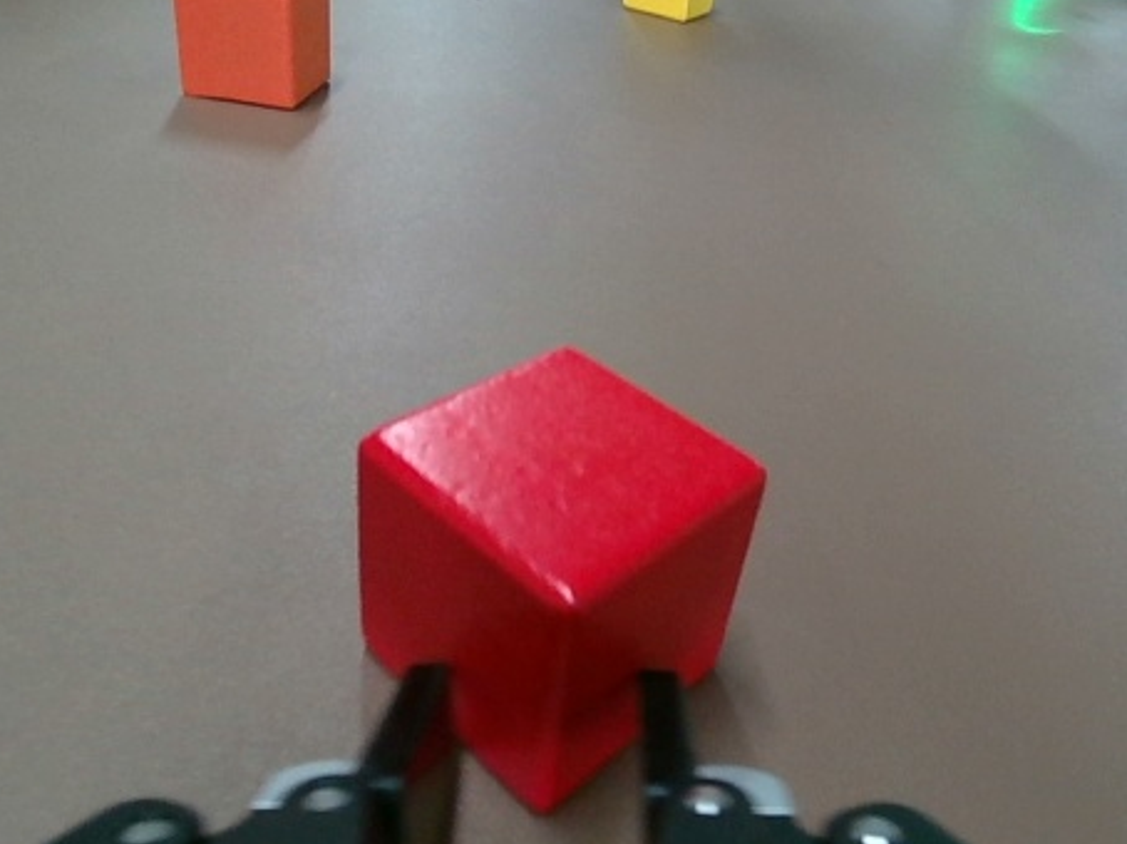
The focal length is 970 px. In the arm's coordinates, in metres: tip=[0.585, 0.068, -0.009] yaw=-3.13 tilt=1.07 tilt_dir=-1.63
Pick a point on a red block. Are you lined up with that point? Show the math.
Red block: pixel (554, 525)
Where the gripper would land if it went straight down: (543, 724)
Error right in the image ≈ -0.002 m
Error up in the image ≈ -0.001 m
Image right, in the arm's axes = (cos(yaw), sin(yaw)) = (cos(-3.13), sin(-3.13)) = (-1.000, -0.012)
Image up, in the arm's axes = (-sin(yaw), cos(yaw)) = (0.012, -1.000)
Move = error right × image right + error up × image up = -0.002 × (-1.000, -0.012) + (-0.001) × (0.012, -1.000) = (0.002, 0.001) m
Target = tip + move = (0.585, 0.068) + (0.002, 0.001) = (0.587, 0.069) m
Distance to move = √(0.002² + 0.001²) = 0.002 m
Lined up (within 0.02 m)? 0.002 < 0.02, so yes
